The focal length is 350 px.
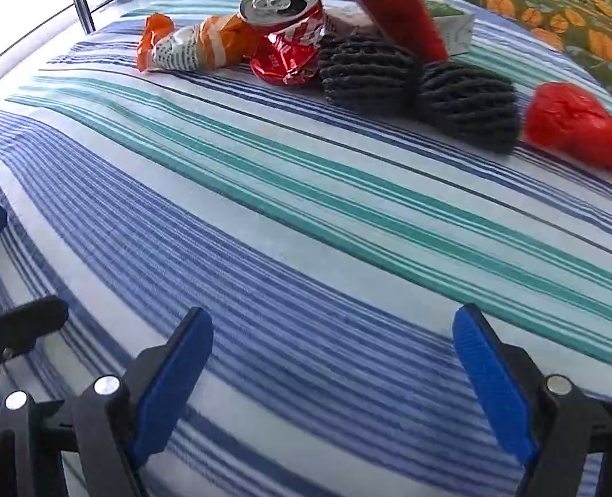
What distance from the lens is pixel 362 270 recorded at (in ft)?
0.464

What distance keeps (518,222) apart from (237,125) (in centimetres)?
16.4

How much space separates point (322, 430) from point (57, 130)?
11.13 inches

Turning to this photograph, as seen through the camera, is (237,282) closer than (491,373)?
No

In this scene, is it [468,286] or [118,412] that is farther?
[468,286]

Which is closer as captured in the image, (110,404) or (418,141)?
(110,404)

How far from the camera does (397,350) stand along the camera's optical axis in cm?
12.2

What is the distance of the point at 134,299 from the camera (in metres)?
0.140

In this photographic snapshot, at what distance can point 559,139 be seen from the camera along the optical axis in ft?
0.532

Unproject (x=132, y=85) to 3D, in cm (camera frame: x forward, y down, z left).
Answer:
(24.2, -12.9, 14.4)

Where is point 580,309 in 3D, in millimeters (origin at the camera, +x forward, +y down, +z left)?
(121, 30, -121)

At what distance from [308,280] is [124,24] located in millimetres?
436

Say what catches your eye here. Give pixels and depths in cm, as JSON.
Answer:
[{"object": "white carton", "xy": [454, 26], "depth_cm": 22.0}]

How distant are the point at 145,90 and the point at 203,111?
7.2cm

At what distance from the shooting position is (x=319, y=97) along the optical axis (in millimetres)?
210

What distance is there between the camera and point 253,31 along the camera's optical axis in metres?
0.208

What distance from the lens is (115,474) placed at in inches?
1.90

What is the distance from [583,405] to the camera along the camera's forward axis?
0.186 feet
